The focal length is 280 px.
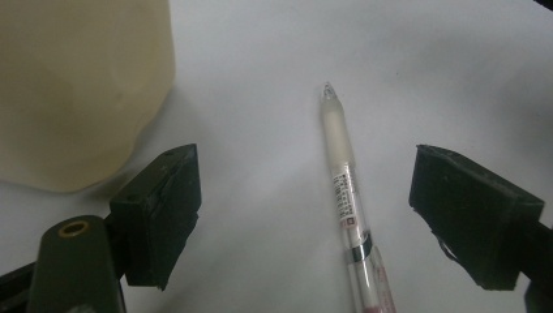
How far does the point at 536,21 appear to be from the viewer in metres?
0.266

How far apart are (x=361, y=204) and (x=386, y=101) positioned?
79mm

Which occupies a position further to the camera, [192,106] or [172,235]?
[192,106]

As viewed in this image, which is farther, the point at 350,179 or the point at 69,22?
the point at 350,179

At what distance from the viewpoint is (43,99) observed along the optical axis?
6.6 centimetres

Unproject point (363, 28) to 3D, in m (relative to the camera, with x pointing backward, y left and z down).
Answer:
(-0.206, -0.063, -0.094)

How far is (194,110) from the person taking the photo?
14.1 centimetres

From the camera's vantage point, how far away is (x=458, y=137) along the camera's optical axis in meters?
0.168

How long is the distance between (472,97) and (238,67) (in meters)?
0.158

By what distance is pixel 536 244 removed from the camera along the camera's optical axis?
0.197ft

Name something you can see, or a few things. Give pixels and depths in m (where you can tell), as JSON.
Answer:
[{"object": "clear white pen", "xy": [342, 189]}, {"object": "cream cup", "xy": [78, 84], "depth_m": 0.073}]

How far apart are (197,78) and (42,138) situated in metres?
0.088

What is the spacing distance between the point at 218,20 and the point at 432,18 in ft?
0.580

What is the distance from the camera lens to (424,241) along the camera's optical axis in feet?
0.423

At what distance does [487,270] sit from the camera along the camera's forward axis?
2.68 inches

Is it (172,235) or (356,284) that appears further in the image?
(356,284)

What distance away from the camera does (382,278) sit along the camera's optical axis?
0.112 m

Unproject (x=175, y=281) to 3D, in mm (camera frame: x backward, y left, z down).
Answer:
(-102, 37, 45)
